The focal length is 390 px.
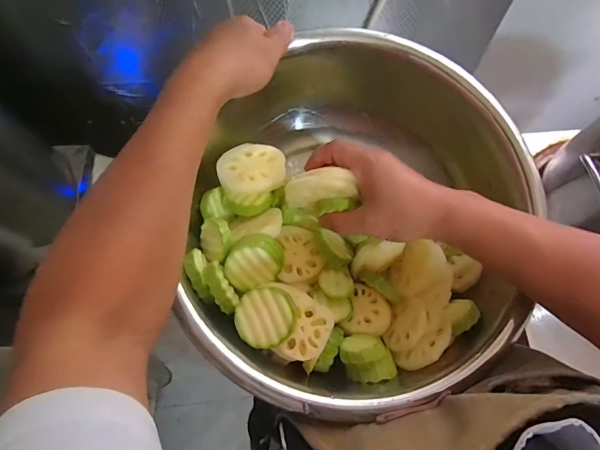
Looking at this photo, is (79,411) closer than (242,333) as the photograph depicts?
Yes

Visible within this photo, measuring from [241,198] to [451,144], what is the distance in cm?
24.5

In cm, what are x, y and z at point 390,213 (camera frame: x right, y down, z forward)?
(8.0, -1.0, 34.2)

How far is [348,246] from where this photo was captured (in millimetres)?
427

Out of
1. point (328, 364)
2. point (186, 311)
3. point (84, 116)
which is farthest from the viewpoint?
point (84, 116)

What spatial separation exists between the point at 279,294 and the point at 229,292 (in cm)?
4.8

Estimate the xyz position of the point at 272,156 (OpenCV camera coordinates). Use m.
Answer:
(-0.030, -0.075, 0.425)

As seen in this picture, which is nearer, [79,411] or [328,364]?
[79,411]

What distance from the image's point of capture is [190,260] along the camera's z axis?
354 millimetres

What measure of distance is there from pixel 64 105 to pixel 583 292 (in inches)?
47.27

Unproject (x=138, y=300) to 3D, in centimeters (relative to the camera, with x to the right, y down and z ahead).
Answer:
(-10.8, 5.0, 26.1)

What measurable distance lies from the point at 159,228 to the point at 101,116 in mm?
999

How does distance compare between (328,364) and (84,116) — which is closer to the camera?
(328,364)

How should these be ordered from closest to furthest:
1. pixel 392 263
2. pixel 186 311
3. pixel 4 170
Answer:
1. pixel 186 311
2. pixel 392 263
3. pixel 4 170

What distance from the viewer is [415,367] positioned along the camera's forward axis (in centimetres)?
36.2

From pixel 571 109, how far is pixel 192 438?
1.605 meters

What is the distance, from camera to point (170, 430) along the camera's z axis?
1.105 m

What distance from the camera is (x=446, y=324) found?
1.193 feet

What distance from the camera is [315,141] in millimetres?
492

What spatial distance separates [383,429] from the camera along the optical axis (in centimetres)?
29.0

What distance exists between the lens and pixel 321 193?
369 millimetres

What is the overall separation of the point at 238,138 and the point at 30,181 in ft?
2.252

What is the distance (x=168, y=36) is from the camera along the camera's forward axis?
883 mm
